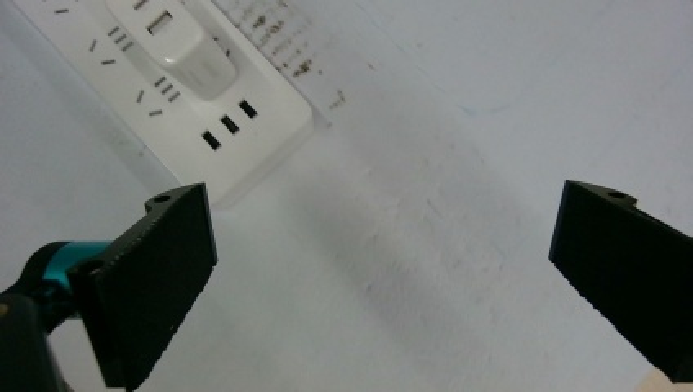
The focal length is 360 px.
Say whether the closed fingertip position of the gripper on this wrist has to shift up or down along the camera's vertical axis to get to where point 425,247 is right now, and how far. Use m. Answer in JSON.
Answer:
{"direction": "down", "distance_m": 0.028}

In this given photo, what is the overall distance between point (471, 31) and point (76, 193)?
289 mm

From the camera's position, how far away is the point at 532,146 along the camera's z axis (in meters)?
0.250

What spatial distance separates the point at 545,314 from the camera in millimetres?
236

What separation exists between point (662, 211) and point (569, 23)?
15.2cm

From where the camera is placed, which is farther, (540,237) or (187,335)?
(540,237)

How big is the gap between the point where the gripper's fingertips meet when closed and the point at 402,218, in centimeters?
12.8

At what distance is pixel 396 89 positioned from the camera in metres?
0.247

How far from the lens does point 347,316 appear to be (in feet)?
0.741

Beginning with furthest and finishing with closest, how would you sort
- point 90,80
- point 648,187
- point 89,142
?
point 648,187
point 89,142
point 90,80

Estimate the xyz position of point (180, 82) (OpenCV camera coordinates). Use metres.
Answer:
(-0.091, -0.063, 0.196)

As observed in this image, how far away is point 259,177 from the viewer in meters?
0.222

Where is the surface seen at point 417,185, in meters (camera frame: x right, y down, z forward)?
(0.048, -0.007, 0.240)

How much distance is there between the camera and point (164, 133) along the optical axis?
0.203 meters

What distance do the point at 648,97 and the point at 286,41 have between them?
0.878 ft

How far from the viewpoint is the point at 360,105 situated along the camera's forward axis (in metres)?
0.244

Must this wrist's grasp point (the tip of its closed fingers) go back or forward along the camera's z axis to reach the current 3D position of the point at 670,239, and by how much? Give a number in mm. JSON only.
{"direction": "back", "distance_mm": 47}

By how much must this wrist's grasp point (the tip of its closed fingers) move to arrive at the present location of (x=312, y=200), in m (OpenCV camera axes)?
(-0.030, -0.004, 0.121)

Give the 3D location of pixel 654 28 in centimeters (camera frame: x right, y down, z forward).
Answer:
(23.5, -12.7, 26.9)

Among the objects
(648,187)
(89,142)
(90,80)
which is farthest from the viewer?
(648,187)

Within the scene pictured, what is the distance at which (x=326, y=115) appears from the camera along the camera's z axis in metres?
0.241

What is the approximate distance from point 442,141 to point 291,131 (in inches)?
4.12

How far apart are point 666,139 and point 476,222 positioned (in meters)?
0.159

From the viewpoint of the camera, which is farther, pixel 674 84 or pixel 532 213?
pixel 674 84

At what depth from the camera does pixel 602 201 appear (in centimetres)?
8.0

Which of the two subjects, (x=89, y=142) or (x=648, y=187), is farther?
(x=648, y=187)
